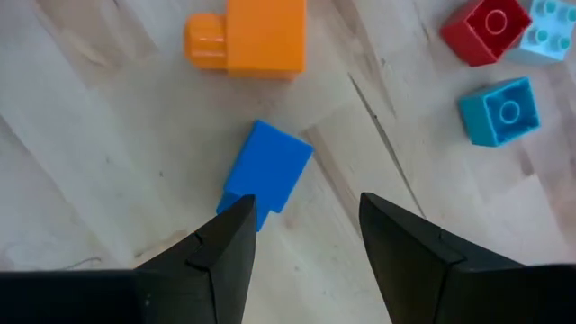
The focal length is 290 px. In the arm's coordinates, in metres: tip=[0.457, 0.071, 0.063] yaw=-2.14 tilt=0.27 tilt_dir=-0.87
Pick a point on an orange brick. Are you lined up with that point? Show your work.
Orange brick: at (254, 36)
Spot straight below the gripper: (301, 188)
Gap right in the image ≈ -0.023 m
Gap up in the image ≈ 0.073 m
Image right, in the arm's axes = (cos(yaw), sin(yaw)) = (cos(-2.14), sin(-2.14)) = (-0.539, -0.842)
Image up, in the arm's axes = (-sin(yaw), cos(yaw)) = (0.842, -0.539)
Move = gap right × image right + gap up × image up = -0.023 × (-0.539, -0.842) + 0.073 × (0.842, -0.539) = (0.074, -0.020) m
New position = tip + move = (0.457, 0.071) + (0.074, -0.020) = (0.531, 0.051) m
Distance to move = √(0.074² + (-0.020)²) = 0.077 m
Lined up (within 0.02 m)? 0.077 ≥ 0.02, so no
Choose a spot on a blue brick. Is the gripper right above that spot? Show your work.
Blue brick: at (266, 171)
Spot straight below the gripper: (301, 188)
Gap right in the image ≈ -0.018 m
Gap up in the image ≈ 0.009 m
Image right, in the arm's axes = (cos(yaw), sin(yaw)) = (cos(-2.14), sin(-2.14)) = (-0.539, -0.842)
Image up, in the arm's axes = (-sin(yaw), cos(yaw)) = (0.842, -0.539)
Move = gap right × image right + gap up × image up = -0.018 × (-0.539, -0.842) + 0.009 × (0.842, -0.539) = (0.017, 0.010) m
New position = tip + move = (0.457, 0.071) + (0.017, 0.010) = (0.474, 0.081) m
Distance to move = √(0.017² + 0.010²) = 0.01972 m
Lined up (within 0.02 m)? 0.01972 < 0.02, so yes
